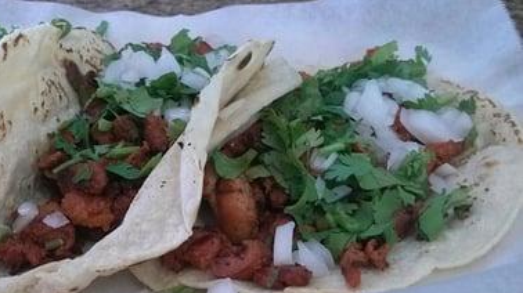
<question>For my lab report, what is the width of the chopped white onion @ 436,125, in meters? Tell me briefly.</question>
<answer>Roughly 0.011 m.</answer>
<question>Measure the piece of meat @ 237,209 to the taco @ 87,159, straight line. I need it in meters. Tell me briefly.</question>
<answer>About 0.055 m apart.</answer>
<question>Please report the distance between the lens and the taco @ 87,159. I need it in meters. Tell me briefly.</question>
<answer>0.437 m from the camera.</answer>
<question>What's the piece of meat @ 237,209's width, in meters? Answer in a sentence.</question>
<answer>It's about 0.013 m across.</answer>
<question>what length is the chopped white onion @ 436,125
I need it in meters. Tell me briefly.</question>
<answer>Maybe 0.025 m.</answer>
